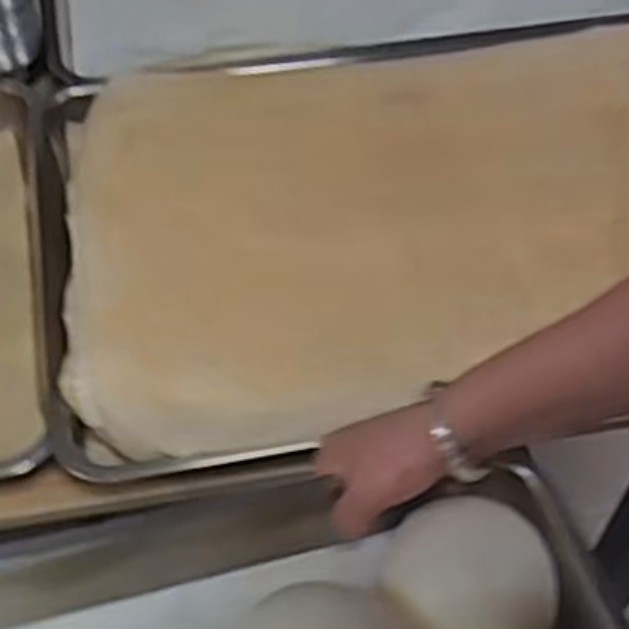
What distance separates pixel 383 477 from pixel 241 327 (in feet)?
0.724

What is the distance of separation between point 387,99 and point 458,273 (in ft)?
0.581

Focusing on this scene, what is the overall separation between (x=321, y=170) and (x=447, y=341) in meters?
0.174

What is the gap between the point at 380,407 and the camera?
691 mm

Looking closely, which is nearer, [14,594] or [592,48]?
[14,594]

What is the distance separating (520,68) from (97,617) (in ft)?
1.923

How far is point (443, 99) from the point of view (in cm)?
84.7

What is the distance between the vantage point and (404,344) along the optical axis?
0.718 meters

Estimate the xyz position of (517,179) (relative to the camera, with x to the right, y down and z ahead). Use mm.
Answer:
(158, -105, 785)

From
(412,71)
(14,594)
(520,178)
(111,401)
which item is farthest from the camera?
(412,71)

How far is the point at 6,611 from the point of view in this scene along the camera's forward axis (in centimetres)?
50.7

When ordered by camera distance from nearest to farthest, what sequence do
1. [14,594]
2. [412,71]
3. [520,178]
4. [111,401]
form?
[14,594] < [111,401] < [520,178] < [412,71]

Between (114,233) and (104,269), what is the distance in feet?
0.109

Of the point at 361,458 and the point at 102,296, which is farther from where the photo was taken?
the point at 102,296

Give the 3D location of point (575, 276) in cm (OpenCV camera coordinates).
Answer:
(19.8, -2.9, 75.6)

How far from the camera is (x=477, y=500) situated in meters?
0.571

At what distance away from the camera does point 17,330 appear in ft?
2.581

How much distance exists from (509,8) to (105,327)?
51.4 cm

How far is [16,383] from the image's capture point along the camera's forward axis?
75.7 cm

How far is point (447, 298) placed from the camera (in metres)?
0.738

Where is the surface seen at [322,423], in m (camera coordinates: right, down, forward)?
(0.006, 0.074, 0.681)

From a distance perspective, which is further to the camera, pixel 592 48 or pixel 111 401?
pixel 592 48

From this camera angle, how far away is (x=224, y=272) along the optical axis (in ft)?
2.418
